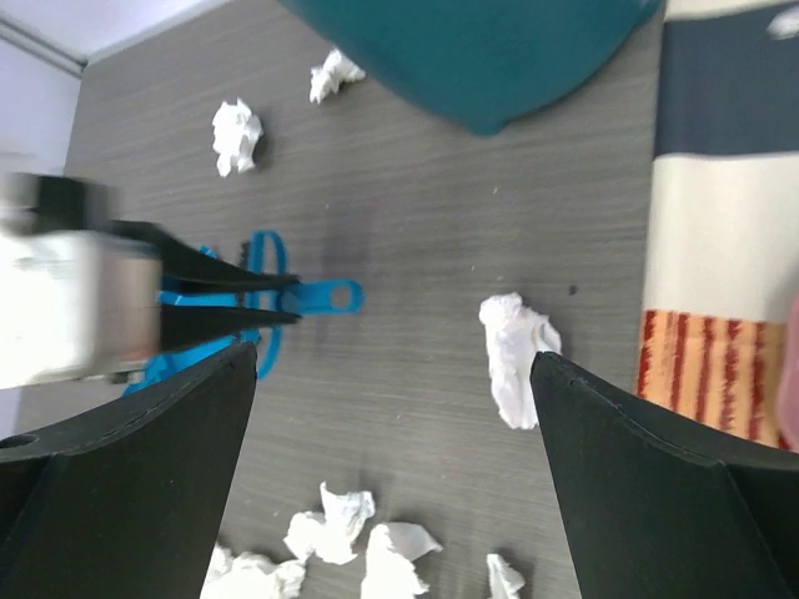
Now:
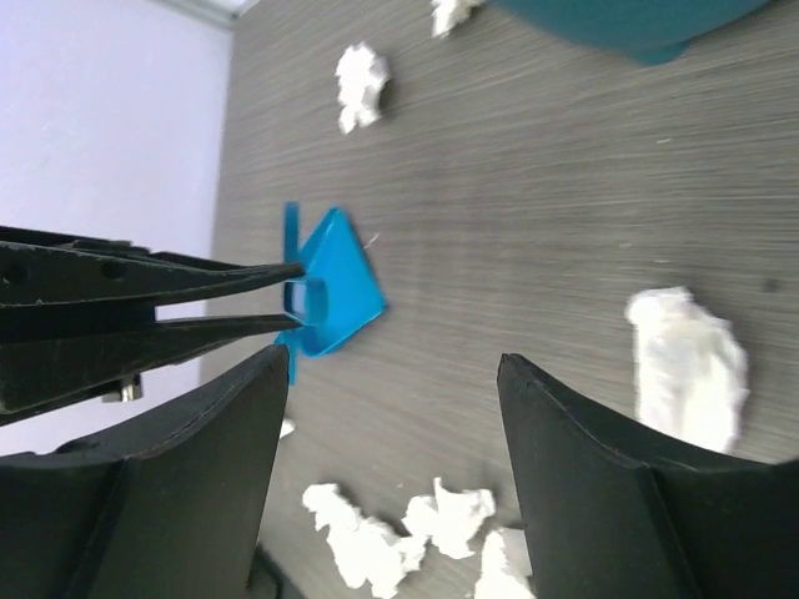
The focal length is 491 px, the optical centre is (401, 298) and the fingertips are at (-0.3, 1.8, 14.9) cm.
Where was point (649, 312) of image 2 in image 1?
[495, 312]
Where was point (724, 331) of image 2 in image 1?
[546, 322]
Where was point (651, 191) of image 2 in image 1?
[487, 227]
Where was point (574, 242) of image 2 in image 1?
[432, 268]
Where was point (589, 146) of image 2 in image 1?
[440, 194]
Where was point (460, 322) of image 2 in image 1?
[334, 344]
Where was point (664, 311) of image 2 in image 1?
[505, 310]
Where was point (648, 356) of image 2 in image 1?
[496, 345]
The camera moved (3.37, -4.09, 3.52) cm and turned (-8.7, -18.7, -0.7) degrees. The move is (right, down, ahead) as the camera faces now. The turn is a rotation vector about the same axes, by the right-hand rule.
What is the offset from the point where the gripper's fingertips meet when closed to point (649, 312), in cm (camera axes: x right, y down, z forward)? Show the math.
Same point in image 1: (495, 312)
Lens distortion: small
With the camera's turn undone = (495, 312) rotated by (8.7, 18.7, 0.7) degrees = (681, 236)
Disparity in y = 236 - 312 = -76 px
Pixels from centre = 236 - 298 = -62 px
Depth = (focal length × move down - pixels from centre × move ahead) / disparity = (491 × (-4.09) - (-62) × 3.52) / (-76) = (-2008.19 - (-218.24)) / (-76) = -1789.95 / (-76) = 23.6 cm
Right of the camera ≈ 12.1 cm
Down from the camera ≈ 0.7 cm
From the fingertips = (right, down, depth) - fingertips = (12.1, 0.7, 23.6) - (-0.3, 1.8, 14.9) = (12.4, -1.1, 8.7) cm
Between the fingers? no
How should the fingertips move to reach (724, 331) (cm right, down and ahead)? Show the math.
Same point in image 1: (546, 322)
Lens distortion: small
With the camera's turn undone = (546, 322) rotated by (8.7, 18.7, 0.7) degrees = (748, 247)
Disparity in y = 247 - 331 = -84 px
Pixels from centre = 247 - 298 = -51 px
Depth = (focal length × move down - pixels from centre × move ahead) / disparity = (491 × (-4.09) - (-51) × 3.52) / (-84) = (-2008.19 - (-179.52)) / (-84) = -1828.67 / (-84) = 21.8 cm
Right of the camera ≈ 14.6 cm
Down from the camera ≈ 1.5 cm
From the fingertips = (right, down, depth) - fingertips = (14.6, 1.5, 21.8) - (-0.3, 1.8, 14.9) = (14.9, -0.3, 6.9) cm
Between the fingers? no
